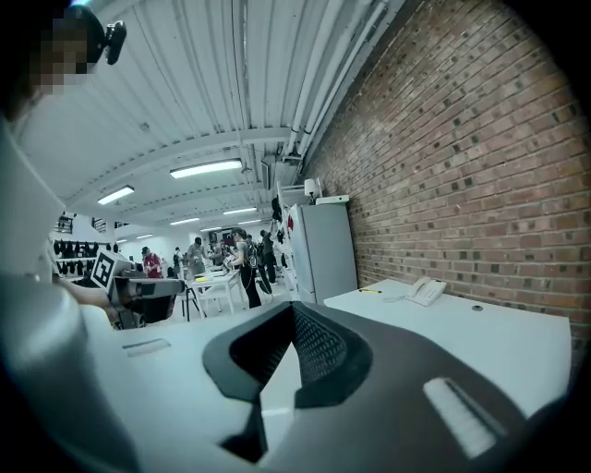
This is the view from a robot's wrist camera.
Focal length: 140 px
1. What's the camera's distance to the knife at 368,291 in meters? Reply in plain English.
As far as I can tell, the knife at 368,291 is 0.91 m from the camera.
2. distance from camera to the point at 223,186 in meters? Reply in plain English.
Along the camera's viewing axis, the point at 223,186 is 3.41 m out.
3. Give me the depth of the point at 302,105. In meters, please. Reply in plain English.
The photo places the point at 302,105 at a depth of 1.13 m.
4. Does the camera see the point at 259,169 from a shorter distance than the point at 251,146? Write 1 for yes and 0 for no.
0
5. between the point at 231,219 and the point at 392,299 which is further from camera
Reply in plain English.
Checking the point at 231,219 against the point at 392,299, the farther from the camera turns out to be the point at 231,219.
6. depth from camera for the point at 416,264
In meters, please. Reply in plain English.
From where the picture was taken, the point at 416,264 is about 0.77 m away.
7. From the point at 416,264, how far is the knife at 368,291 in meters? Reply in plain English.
The knife at 368,291 lies at a distance from the point at 416,264 of about 0.38 m.
